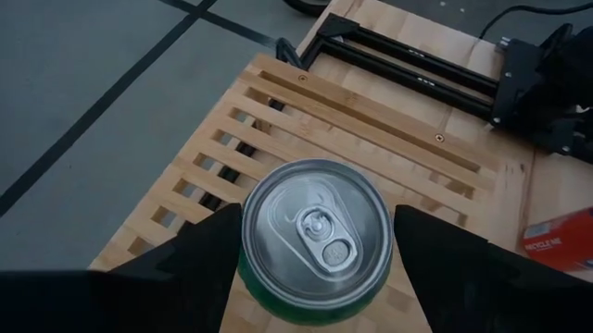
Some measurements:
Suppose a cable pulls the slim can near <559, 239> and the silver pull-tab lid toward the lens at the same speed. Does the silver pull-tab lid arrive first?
yes
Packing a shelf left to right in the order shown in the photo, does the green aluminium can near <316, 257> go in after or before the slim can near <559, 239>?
before
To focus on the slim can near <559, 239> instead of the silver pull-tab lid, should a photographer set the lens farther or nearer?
farther
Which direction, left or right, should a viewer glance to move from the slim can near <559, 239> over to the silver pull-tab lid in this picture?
left
